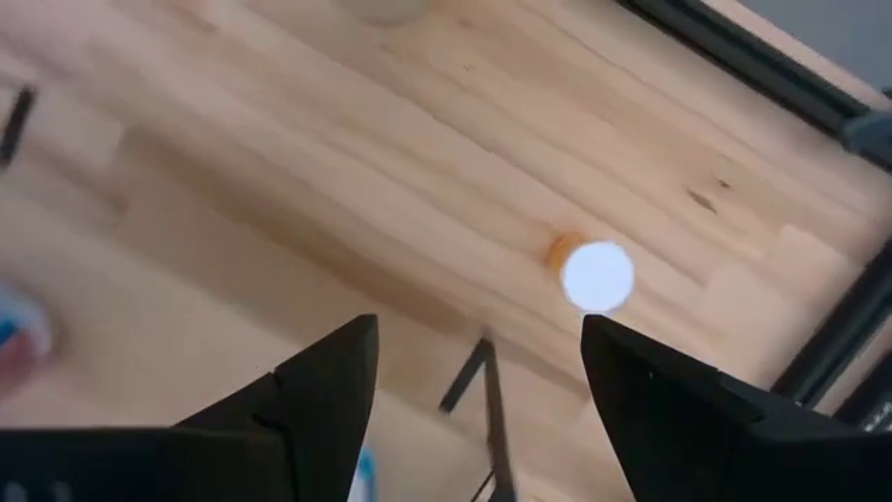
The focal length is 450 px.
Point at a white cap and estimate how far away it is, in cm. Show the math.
Location: (600, 267)
Edges: (560, 277), (633, 277)
Span in pixels = 633 - 560 = 73 px
Physical span ≈ 4.5 cm
Depth = focal length × physical span / span in pixels = 450 × 4.5 / 73 = 27.7 cm
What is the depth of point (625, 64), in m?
0.319
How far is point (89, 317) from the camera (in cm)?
21.0
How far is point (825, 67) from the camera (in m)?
0.306
